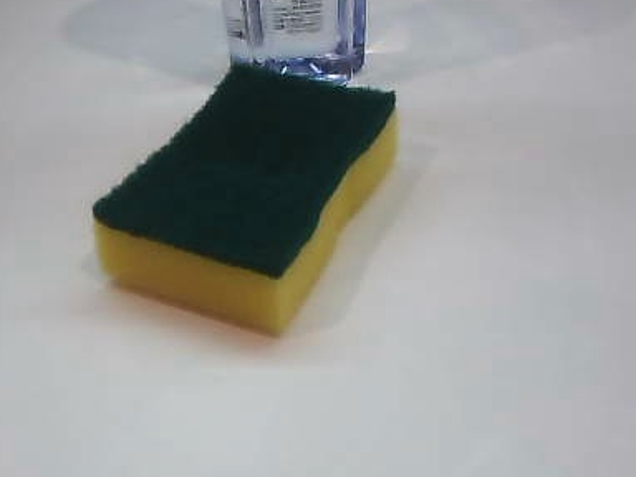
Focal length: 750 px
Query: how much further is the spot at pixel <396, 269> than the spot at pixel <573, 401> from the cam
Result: 43 millimetres
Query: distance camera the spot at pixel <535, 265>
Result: 254 millimetres
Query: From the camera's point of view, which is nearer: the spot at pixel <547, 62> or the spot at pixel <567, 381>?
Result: the spot at pixel <567, 381>
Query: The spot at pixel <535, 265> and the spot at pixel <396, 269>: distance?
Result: 45 millimetres
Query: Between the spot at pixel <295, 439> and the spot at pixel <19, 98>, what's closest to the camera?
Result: the spot at pixel <295, 439>
